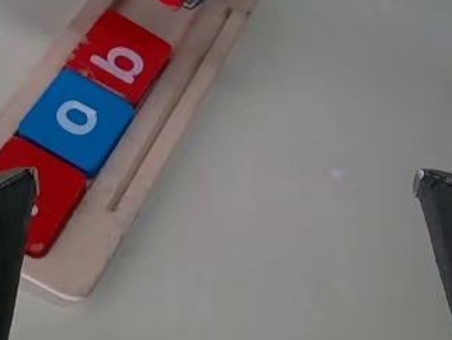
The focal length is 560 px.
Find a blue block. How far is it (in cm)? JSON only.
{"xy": [79, 118], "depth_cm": 19.4}
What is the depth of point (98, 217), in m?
0.183
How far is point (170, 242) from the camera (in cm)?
18.7
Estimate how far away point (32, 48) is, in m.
0.207
